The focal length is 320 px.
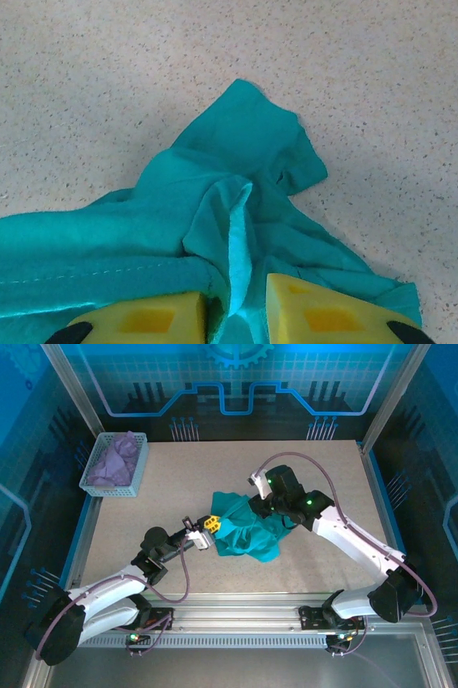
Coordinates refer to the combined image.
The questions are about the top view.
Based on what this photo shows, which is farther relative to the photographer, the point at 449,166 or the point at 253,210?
the point at 449,166

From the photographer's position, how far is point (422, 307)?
0.28 meters

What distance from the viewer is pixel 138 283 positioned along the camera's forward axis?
77mm

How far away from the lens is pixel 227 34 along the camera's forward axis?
0.40 meters

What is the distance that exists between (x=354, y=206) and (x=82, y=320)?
0.30 metres

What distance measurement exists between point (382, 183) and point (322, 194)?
65 millimetres

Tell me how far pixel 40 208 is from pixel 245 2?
0.36 m

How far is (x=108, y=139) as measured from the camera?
36.2 cm

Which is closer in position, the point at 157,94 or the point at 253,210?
the point at 253,210

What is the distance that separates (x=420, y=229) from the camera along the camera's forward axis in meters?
0.31

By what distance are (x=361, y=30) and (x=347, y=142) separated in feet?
0.53

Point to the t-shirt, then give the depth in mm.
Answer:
(239,143), 343 mm

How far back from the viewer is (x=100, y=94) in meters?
0.38

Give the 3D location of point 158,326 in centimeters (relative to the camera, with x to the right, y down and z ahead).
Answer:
(-1.6, 3.5, 7.2)

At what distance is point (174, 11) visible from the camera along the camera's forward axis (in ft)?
1.39

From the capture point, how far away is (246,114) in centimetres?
35.6

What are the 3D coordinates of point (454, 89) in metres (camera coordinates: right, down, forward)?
(0.262, -0.095, 0.360)

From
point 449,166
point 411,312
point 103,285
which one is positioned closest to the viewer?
point 103,285
